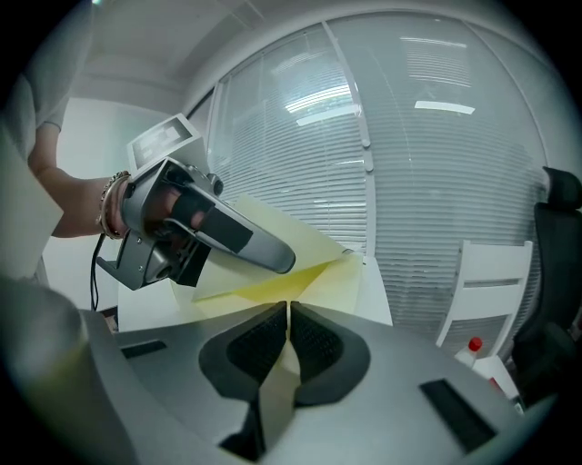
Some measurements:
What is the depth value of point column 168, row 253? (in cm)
Roughly 9.9 cm
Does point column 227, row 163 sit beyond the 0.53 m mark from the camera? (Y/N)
Y
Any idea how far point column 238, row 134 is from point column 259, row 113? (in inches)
Roughly 7.7 in
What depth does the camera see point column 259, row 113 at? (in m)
Roughly 0.675 m
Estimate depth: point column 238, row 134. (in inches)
Roughly 30.2 in
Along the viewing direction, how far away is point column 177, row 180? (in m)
Roughly 0.083 m
